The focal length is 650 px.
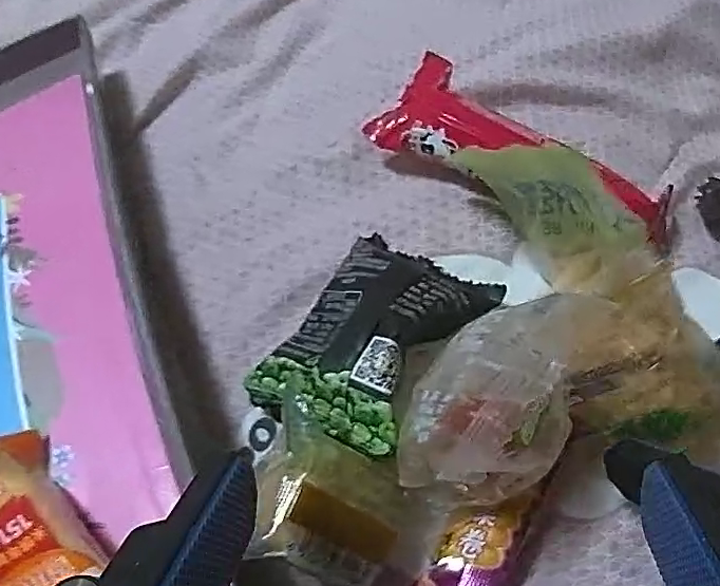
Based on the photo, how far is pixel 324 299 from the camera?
0.196 meters

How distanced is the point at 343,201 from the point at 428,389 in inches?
4.40

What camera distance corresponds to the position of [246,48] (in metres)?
0.293

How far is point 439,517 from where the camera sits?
0.164m

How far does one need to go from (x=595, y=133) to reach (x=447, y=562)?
0.532 ft

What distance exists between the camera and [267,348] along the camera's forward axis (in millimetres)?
206

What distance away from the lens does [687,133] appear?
0.236 m

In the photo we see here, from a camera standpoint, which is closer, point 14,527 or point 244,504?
point 244,504

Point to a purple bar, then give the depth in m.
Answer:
(470, 572), 0.155 m

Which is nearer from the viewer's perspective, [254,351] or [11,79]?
[254,351]

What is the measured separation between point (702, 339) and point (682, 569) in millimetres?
85

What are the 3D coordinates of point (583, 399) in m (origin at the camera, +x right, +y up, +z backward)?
(0.054, -0.026, -0.150)

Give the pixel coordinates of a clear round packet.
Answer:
[491, 409]

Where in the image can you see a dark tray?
[121, 203]

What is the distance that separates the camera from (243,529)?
0.368 feet

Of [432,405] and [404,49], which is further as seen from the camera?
[404,49]

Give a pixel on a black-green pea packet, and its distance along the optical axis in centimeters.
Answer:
[364,340], 17.4 centimeters

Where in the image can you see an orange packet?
(5, 530)

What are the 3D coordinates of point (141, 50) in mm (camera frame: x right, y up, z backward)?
(-114, 121, -303)

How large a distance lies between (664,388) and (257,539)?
0.340 feet

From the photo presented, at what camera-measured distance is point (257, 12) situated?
0.305 m

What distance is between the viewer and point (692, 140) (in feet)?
0.769
